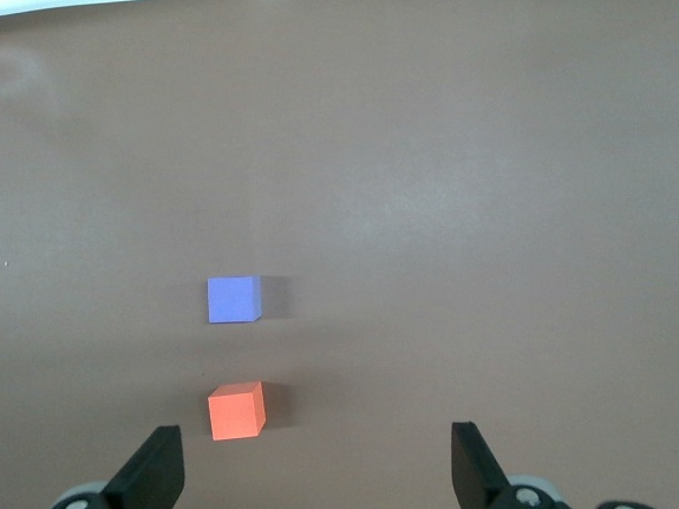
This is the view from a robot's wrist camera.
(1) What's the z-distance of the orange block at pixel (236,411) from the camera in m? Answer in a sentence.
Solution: The scene depth at the orange block at pixel (236,411) is 0.616 m.
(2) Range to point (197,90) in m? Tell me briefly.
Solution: The camera's distance to point (197,90) comes out to 0.673 m.
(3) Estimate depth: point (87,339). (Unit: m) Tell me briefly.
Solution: The scene depth at point (87,339) is 0.681 m.
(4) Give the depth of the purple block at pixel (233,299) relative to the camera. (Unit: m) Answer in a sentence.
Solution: The scene depth at the purple block at pixel (233,299) is 0.613 m.
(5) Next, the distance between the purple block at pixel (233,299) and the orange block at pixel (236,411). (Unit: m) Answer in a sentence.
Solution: Measured point to point, the purple block at pixel (233,299) and the orange block at pixel (236,411) are 0.153 m apart.
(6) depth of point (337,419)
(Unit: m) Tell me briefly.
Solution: Point (337,419) is at a depth of 0.670 m.
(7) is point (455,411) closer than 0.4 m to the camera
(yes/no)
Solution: no
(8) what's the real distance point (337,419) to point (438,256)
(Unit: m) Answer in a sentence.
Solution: Point (438,256) lies at a distance from point (337,419) of about 0.283 m.
